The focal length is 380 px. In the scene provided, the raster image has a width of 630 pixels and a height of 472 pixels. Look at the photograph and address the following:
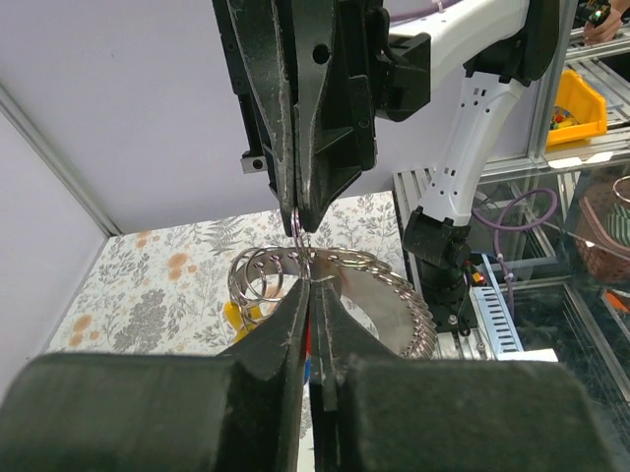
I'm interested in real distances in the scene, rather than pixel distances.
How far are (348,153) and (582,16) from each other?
4.254 feet

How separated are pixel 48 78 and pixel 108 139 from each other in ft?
0.48

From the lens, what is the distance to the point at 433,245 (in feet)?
1.74

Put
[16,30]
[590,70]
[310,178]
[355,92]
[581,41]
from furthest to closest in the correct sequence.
[581,41]
[590,70]
[16,30]
[355,92]
[310,178]

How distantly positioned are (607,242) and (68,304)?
104.5 cm

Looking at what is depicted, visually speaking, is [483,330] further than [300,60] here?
Yes

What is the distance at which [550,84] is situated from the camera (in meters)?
0.69

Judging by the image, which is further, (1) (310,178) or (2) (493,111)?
(2) (493,111)

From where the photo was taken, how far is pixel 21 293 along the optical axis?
73.6 cm

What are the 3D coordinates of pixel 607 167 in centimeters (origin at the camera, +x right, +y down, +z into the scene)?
(56.8, -14.5, 74.0)

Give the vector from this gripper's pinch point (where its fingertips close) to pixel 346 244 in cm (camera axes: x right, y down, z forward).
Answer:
(6.0, -1.3, 60.5)

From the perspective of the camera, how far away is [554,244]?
2.112 feet

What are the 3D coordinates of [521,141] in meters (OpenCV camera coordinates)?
(0.428, -0.211, 0.796)

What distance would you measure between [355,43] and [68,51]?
72.9cm

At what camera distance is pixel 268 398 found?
46 millimetres

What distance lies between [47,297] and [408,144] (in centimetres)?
82.8

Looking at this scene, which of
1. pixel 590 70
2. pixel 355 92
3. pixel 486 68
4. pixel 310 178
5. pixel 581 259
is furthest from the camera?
pixel 590 70

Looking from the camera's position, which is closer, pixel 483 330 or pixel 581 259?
pixel 483 330

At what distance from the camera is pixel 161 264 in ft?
2.76

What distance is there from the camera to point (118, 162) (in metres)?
0.86

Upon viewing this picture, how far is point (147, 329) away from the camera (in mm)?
714

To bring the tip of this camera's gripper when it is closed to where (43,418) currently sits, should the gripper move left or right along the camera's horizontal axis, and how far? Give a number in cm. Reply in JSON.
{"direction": "left", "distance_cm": 1.8}

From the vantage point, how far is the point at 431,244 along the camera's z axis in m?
0.53

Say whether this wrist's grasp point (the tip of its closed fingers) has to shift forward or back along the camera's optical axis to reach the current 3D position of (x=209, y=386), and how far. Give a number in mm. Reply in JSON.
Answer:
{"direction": "back", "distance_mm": 117}

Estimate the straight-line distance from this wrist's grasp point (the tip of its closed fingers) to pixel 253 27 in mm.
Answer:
120

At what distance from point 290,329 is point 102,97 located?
0.84 m

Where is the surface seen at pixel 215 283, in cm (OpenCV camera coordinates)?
(-20.3, 8.4, 75.9)
